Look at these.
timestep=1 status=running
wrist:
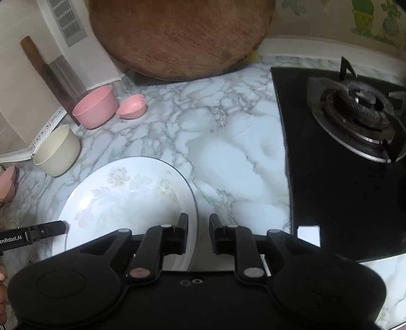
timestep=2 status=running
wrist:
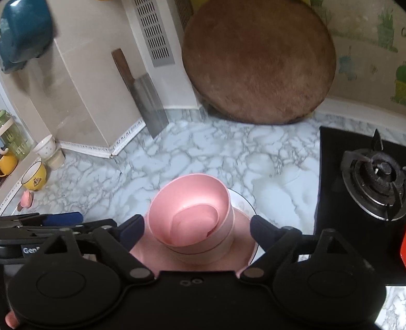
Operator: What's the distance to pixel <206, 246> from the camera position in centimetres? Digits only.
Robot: 20.9
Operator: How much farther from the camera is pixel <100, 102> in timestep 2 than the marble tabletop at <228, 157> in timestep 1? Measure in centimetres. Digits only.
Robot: 16.6
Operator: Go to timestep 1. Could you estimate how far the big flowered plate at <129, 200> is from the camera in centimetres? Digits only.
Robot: 22.8
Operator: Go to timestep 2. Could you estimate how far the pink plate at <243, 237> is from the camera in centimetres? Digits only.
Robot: 25.5
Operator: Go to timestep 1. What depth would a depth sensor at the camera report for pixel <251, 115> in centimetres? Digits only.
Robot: 29.6
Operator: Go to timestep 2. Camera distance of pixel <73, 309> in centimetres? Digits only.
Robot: 3.1
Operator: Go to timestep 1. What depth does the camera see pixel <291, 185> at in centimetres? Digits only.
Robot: 20.0
